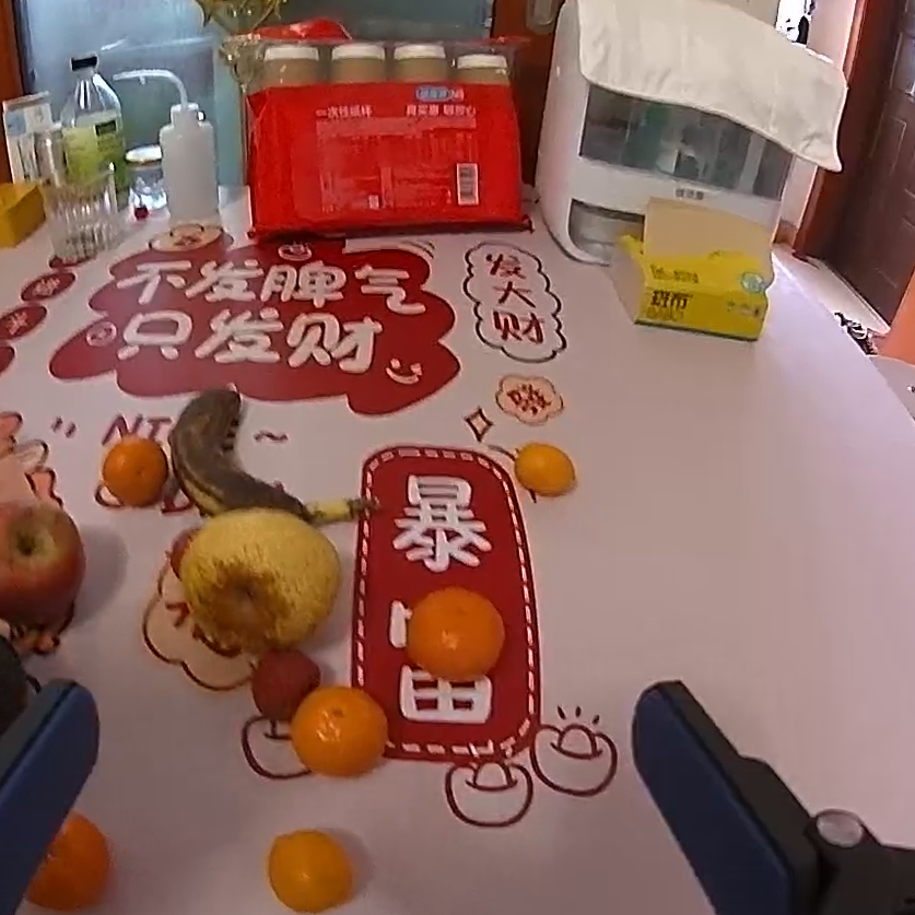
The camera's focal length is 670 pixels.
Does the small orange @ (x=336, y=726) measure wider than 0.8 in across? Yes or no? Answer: yes
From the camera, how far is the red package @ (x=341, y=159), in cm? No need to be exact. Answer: 59 cm
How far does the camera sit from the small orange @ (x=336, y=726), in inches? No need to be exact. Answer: 10 in
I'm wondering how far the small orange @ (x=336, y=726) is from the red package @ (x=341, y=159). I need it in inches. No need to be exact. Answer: 21 in
